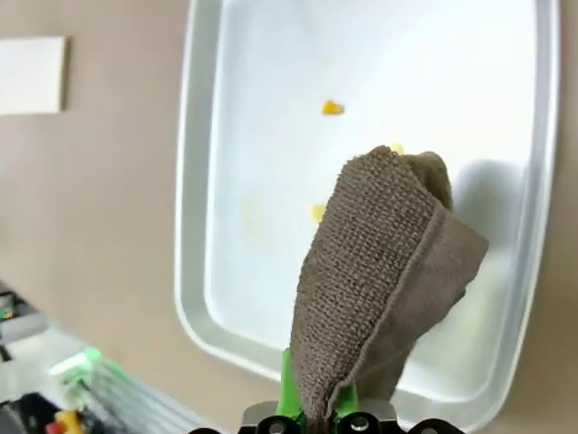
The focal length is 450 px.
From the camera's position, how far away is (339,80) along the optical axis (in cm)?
34.3

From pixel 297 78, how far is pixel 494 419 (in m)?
0.311

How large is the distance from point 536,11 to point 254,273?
322mm

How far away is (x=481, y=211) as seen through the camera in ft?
0.922

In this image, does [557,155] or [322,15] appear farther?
[322,15]

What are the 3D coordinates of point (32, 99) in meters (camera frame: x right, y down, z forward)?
(-0.370, -0.176, 0.566)

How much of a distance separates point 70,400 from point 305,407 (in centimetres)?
100.1

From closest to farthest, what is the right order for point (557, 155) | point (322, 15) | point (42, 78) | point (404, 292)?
point (404, 292) < point (557, 155) < point (322, 15) < point (42, 78)

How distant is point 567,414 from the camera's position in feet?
0.790

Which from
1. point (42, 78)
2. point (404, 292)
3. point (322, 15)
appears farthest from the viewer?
point (42, 78)

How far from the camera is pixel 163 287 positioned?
496 millimetres

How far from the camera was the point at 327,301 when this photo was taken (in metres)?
0.118

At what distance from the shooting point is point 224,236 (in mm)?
446

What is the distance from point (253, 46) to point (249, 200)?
14.6cm

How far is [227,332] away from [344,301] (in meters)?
0.342

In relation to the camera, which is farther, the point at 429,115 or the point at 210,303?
the point at 210,303

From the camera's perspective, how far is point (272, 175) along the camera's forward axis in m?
0.399

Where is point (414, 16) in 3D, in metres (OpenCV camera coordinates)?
(0.089, -0.145, 0.293)

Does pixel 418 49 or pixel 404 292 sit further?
pixel 418 49

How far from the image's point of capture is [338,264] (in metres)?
0.118

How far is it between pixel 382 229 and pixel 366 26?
0.256m

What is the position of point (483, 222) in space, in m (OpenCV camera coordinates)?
(0.129, 0.002, 0.281)

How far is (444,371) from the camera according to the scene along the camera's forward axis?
311mm
